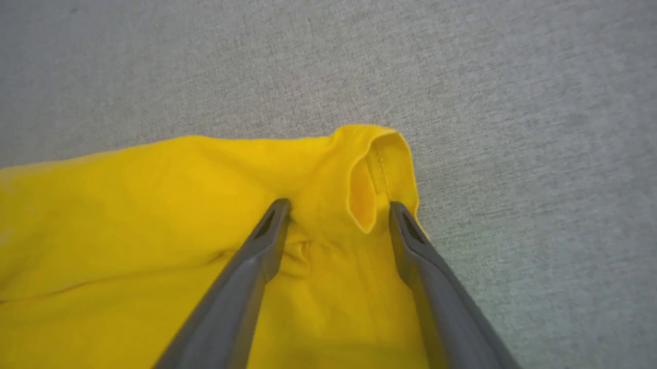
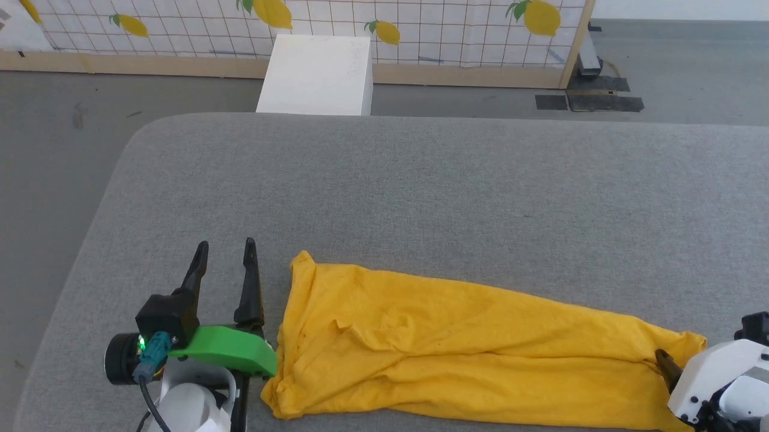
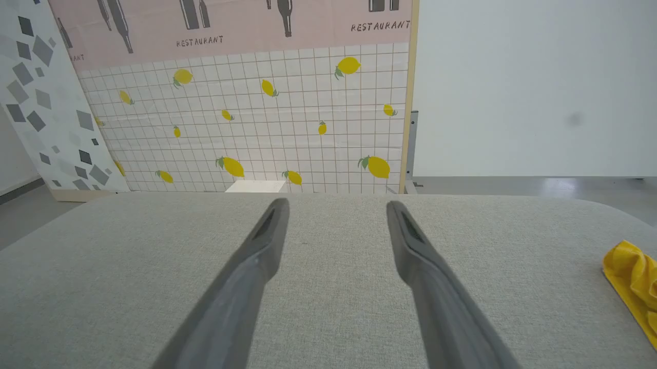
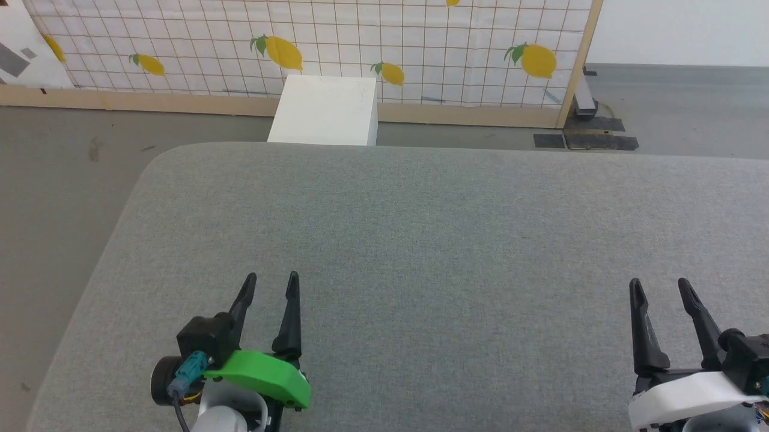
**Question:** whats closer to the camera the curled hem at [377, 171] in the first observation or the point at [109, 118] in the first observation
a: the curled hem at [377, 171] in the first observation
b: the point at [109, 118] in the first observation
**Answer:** a: the curled hem at [377, 171] in the first observation

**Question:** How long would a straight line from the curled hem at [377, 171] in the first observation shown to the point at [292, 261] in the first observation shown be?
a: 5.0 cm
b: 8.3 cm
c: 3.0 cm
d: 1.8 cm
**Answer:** a: 5.0 cm

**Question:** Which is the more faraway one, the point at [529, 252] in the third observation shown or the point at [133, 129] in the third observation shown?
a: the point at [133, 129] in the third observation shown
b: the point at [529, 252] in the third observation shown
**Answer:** a: the point at [133, 129] in the third observation shown

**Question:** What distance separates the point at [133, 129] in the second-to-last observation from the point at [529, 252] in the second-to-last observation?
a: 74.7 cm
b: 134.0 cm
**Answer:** b: 134.0 cm

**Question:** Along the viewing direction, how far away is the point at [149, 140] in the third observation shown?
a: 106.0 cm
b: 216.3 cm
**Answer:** a: 106.0 cm

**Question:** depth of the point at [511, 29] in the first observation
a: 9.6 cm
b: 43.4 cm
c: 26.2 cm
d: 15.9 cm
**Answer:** a: 9.6 cm

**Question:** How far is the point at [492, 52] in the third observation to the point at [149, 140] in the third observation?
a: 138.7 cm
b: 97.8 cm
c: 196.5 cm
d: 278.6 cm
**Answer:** a: 138.7 cm

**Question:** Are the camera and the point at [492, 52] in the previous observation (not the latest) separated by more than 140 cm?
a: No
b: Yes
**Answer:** a: No

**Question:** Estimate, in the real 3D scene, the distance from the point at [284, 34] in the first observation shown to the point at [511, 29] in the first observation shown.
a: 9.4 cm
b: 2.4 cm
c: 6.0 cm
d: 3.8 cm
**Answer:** a: 9.4 cm

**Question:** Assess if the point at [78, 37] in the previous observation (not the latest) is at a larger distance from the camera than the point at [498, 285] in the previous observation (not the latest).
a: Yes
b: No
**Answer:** a: Yes

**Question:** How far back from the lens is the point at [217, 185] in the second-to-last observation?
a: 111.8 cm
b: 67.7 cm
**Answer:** a: 111.8 cm

